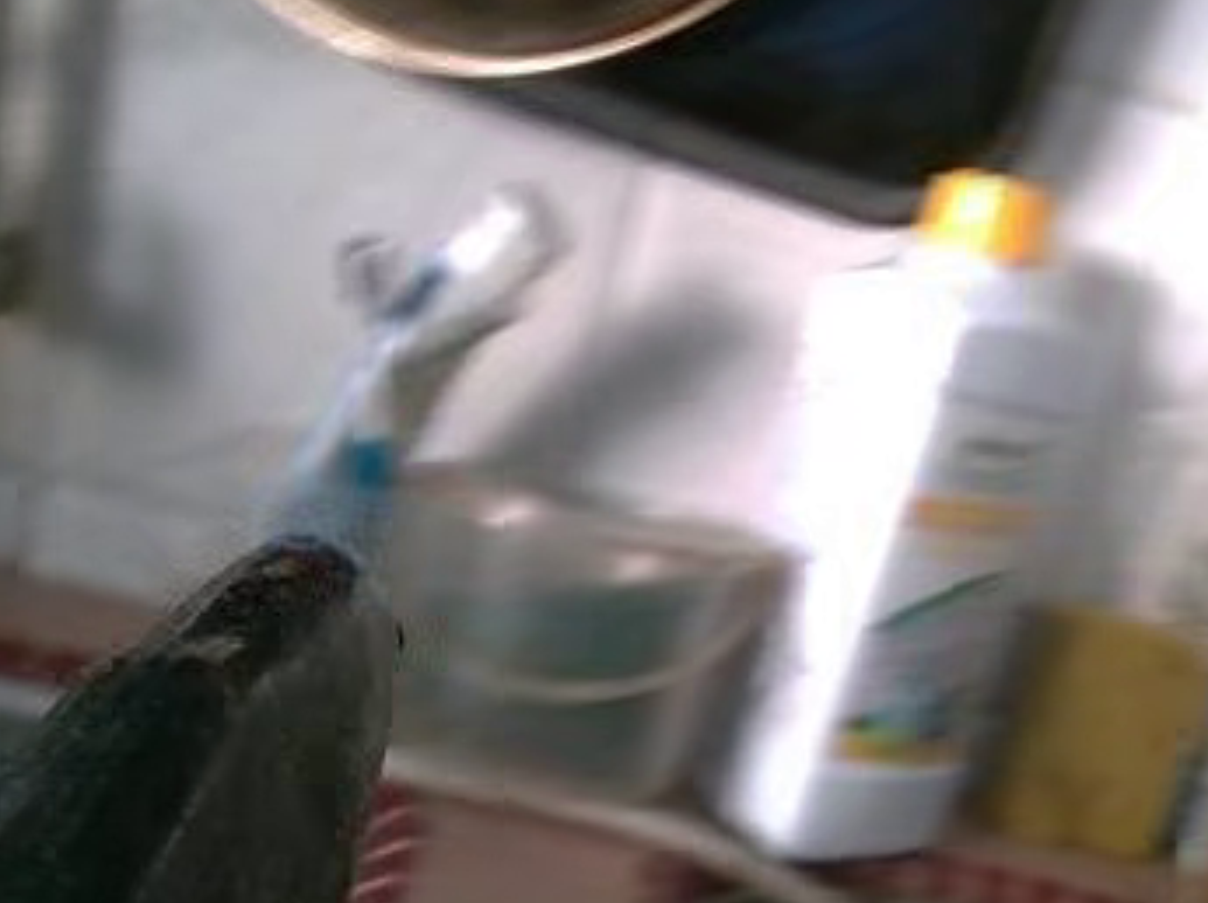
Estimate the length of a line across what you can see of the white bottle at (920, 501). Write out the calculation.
True span: about 22.7 cm
Edges: (848, 856), (986, 177)
Apparent span = sqrt((986 - 848)^2 + (856 - 177)^2) = 693 px
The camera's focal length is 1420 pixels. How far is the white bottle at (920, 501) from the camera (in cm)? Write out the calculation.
Depth = focal length * true span / apparent span = 1420 * 22.7 / 693 = 46.5 cm
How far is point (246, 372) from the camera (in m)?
0.517
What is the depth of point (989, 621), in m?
0.475
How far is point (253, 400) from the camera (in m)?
0.520
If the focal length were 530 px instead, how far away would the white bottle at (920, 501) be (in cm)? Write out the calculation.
Depth = focal length * true span / apparent span = 530 * 22.7 / 693 = 17.4 cm
